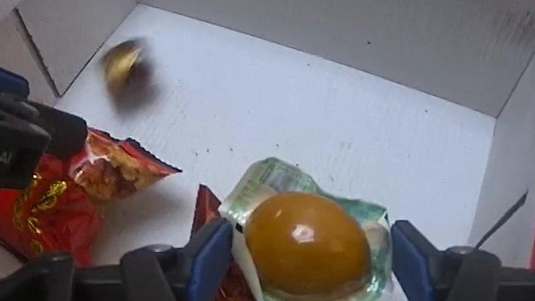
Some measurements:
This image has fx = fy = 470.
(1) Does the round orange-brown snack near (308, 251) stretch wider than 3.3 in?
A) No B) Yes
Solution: A
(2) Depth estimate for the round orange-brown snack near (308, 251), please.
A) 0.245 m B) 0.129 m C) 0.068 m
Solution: B
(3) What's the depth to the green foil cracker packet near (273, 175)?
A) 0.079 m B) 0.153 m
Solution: B
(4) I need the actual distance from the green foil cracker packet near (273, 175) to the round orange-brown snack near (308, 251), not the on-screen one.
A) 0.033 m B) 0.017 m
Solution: A
